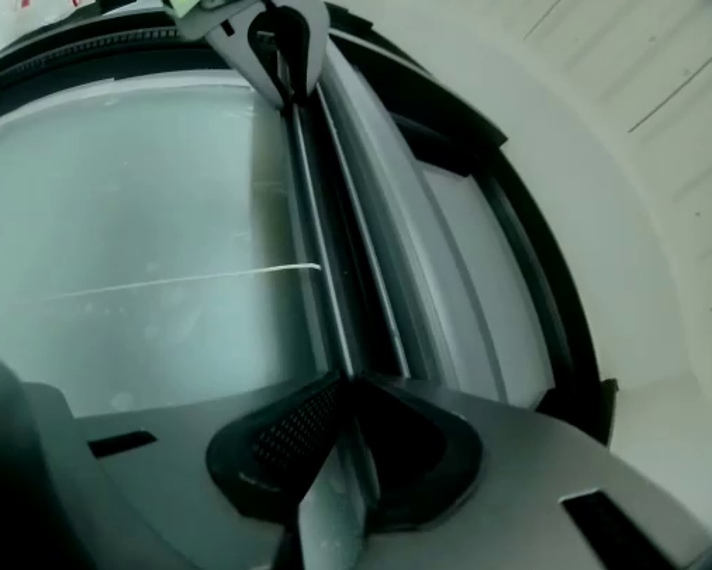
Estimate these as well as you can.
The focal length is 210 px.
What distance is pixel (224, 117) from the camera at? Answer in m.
0.214 m

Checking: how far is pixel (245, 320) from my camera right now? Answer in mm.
161 mm

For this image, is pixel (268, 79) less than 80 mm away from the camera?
no

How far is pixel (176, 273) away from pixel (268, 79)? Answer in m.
0.187 m

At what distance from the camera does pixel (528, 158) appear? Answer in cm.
53.4 cm

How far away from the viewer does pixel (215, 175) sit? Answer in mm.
186 mm

